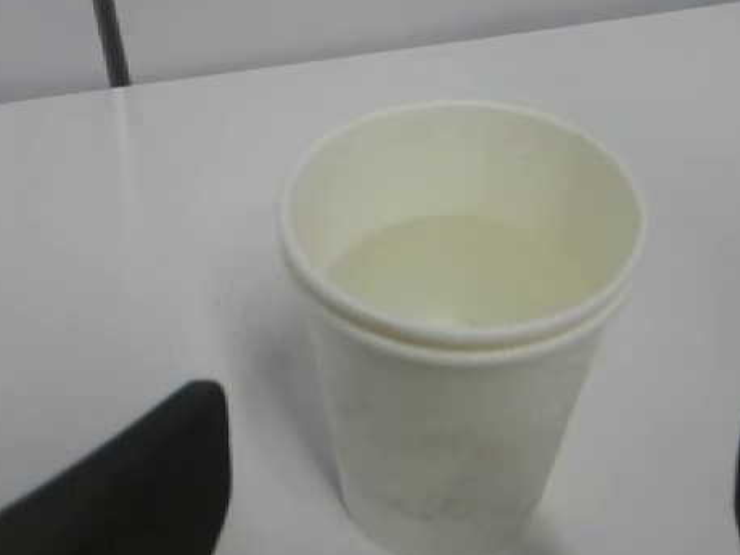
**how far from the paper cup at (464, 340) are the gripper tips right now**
Right now, the paper cup at (464, 340) is 14 mm from the gripper tips.

